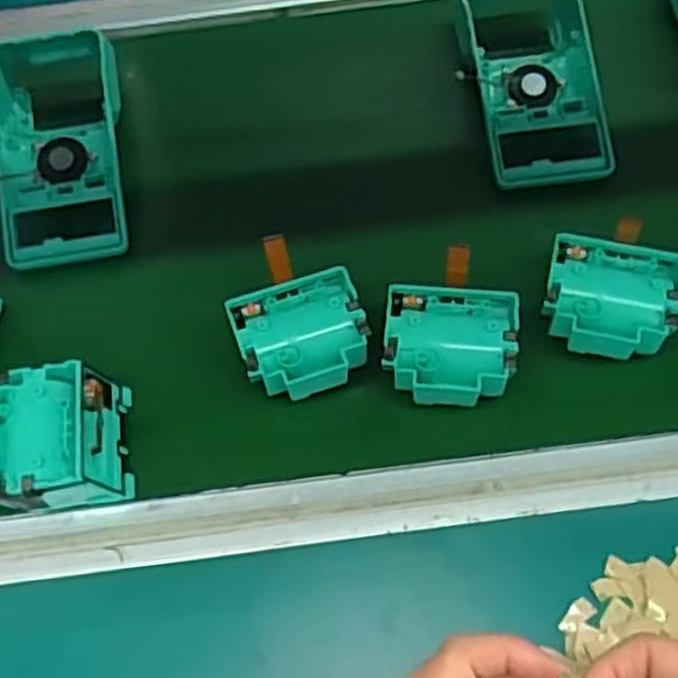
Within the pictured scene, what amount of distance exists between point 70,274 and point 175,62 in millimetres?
209

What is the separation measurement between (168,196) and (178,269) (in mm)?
73

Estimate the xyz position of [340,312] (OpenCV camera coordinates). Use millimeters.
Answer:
(0, -15, 463)

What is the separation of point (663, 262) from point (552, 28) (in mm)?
248

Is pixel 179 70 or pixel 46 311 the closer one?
pixel 46 311

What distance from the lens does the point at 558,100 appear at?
1.873 ft

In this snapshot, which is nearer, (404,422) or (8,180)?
(404,422)

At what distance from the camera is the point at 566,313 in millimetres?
458

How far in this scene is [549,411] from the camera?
0.481 meters

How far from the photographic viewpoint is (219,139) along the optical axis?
2.069ft

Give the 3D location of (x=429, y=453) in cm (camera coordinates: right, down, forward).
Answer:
(5.5, 7.0, 48.8)

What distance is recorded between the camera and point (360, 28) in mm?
662

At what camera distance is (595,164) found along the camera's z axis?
0.549 meters

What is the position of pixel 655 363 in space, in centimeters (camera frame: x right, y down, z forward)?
(18.7, 1.5, 47.8)

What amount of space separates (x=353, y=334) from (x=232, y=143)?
9.64 inches

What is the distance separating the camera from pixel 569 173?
0.548m

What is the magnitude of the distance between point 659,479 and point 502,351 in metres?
0.112

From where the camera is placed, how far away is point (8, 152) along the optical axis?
1.842ft

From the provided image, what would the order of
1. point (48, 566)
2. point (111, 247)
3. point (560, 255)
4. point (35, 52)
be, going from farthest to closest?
point (35, 52) → point (111, 247) → point (560, 255) → point (48, 566)

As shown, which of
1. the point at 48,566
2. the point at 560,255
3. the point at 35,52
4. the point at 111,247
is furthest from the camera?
the point at 35,52

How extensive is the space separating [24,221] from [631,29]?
1.559 feet

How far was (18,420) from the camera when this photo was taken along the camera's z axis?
0.443 meters

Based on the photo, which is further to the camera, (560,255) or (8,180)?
(8,180)
